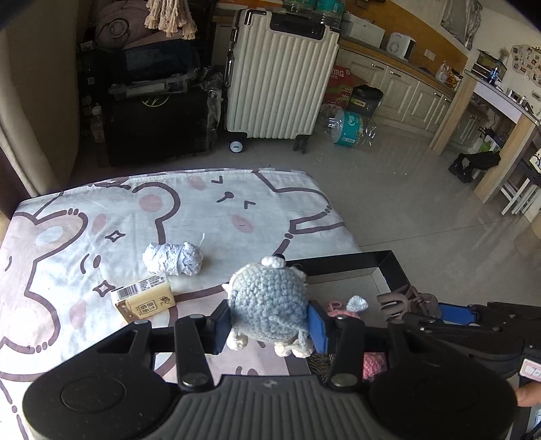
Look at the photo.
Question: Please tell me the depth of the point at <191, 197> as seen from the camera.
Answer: Roughly 0.454 m

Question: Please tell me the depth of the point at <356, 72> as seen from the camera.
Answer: Roughly 1.188 m

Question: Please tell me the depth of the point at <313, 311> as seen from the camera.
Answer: Roughly 0.127 m

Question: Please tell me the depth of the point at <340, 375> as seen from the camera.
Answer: Roughly 0.062 m

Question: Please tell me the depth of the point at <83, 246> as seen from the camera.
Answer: Roughly 0.339 m

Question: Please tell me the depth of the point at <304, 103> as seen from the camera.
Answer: Roughly 0.818 m

